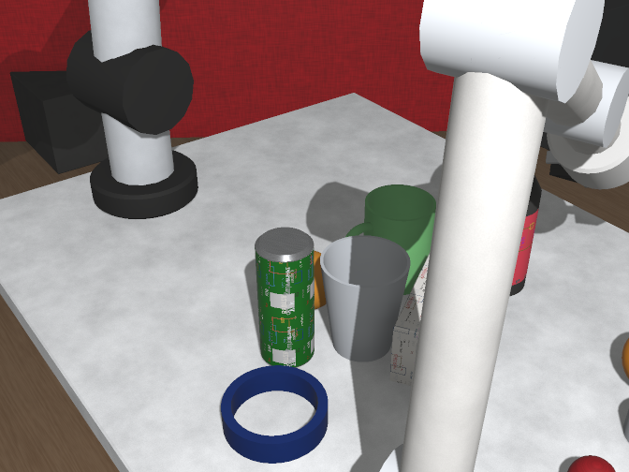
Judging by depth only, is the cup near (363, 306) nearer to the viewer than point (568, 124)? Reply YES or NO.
NO.
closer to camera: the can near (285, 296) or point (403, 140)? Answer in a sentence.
Comparing how far the can near (285, 296) and point (403, 140) are from the camera, the nearer is the can near (285, 296).
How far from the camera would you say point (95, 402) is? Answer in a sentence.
The camera sees point (95, 402) at a depth of 70.8 cm.
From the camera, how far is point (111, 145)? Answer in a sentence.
Point (111, 145) lies at roughly 94.8 cm from the camera.
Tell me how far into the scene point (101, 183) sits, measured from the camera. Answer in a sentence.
The z-distance from the camera to point (101, 183) is 97.3 cm.
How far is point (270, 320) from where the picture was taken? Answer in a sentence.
Relative to the camera, point (270, 320) sits at a depth of 70.8 cm.
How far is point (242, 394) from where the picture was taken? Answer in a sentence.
Point (242, 394) appears at a camera distance of 69.9 cm.
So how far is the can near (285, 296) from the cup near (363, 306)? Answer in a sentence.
The vector from the can near (285, 296) to the cup near (363, 306) has a length of 7.2 cm.
